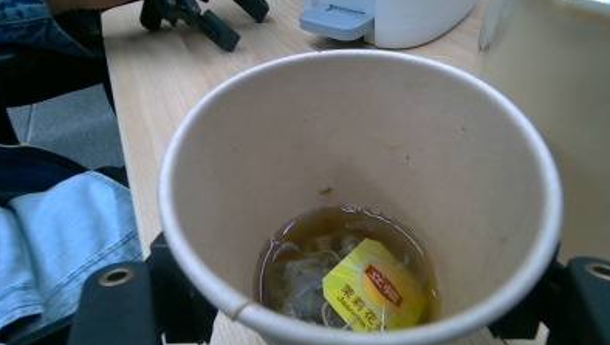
- Where along the depth axis is the spot at (x=400, y=118), counting from the camera?
- approx. 10.3 centimetres
- Which one is more distant from the lens: the spot at (x=59, y=257) or the spot at (x=93, y=109)?
- the spot at (x=93, y=109)
- distance from the spot at (x=265, y=20) to the spot at (x=409, y=237)?
- approx. 34.5 centimetres
- Is the separation between the spot at (x=93, y=53) and the camera under 78 centimetres?
- yes
- What's nearer the camera in this picture, the spot at (x=116, y=243) or the spot at (x=409, y=237)?
- the spot at (x=409, y=237)
- Find the depth of the spot at (x=265, y=20).
- approx. 39.9 centimetres
